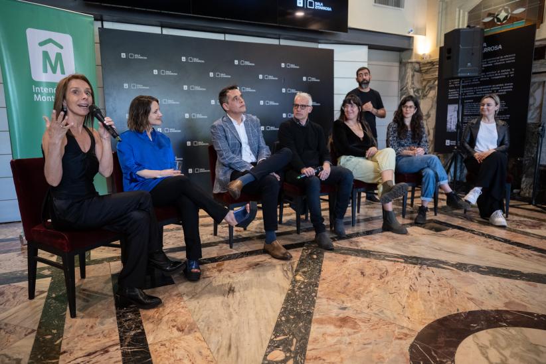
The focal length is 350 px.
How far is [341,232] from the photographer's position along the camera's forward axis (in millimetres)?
3018

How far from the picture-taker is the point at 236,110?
2.90 metres

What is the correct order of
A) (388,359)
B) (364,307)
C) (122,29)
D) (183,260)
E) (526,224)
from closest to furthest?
(388,359) < (364,307) < (183,260) < (526,224) < (122,29)

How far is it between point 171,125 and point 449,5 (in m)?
4.77

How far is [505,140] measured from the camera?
3.66 meters

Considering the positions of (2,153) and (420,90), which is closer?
(2,153)

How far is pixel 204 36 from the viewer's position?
15.1 feet

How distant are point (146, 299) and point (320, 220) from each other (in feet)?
4.74

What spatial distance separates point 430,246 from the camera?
9.14ft

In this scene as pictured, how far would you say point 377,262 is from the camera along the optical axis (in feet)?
8.04

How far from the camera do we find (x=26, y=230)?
1.92 meters

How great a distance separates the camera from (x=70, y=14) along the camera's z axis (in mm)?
3277

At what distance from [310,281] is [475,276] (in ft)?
3.39

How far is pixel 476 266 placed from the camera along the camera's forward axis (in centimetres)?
235

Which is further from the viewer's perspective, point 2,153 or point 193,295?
point 2,153

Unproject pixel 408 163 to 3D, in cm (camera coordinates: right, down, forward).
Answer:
(134, -18, 348)

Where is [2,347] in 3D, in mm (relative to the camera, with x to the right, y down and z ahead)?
(-1205, 738, 1570)

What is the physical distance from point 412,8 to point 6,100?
5882 mm

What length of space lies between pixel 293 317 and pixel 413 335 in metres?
0.56

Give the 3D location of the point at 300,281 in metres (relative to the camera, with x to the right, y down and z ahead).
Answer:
(0.17, 0.61, 2.18)

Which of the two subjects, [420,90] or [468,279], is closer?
[468,279]

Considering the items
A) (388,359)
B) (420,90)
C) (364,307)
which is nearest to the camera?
(388,359)

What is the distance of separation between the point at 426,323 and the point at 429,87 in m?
5.16
